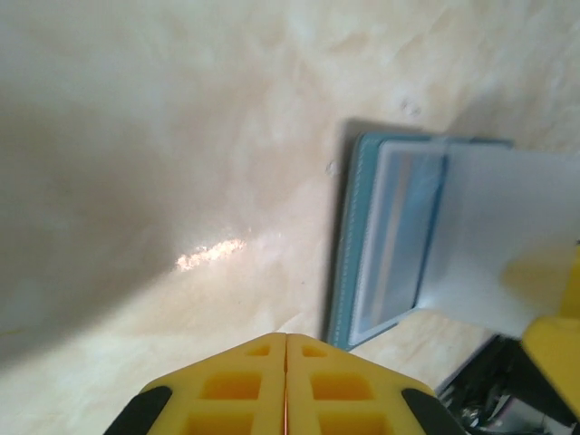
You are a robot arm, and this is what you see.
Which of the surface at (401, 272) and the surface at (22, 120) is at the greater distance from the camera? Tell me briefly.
Looks like the surface at (401, 272).

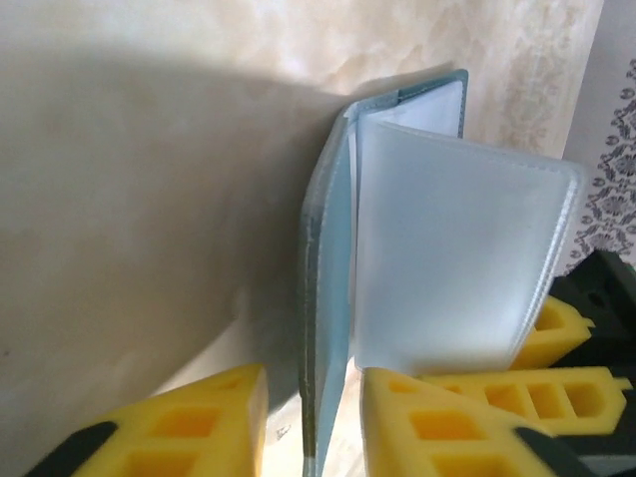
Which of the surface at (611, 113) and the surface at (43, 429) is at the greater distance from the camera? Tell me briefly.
Looks like the surface at (611, 113).

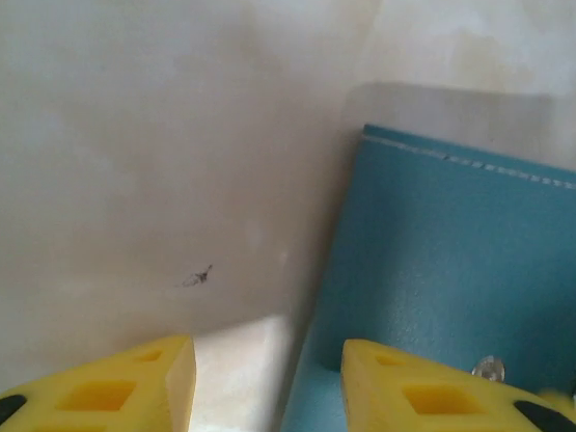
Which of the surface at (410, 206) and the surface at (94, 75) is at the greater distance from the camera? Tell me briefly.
Looks like the surface at (410, 206).

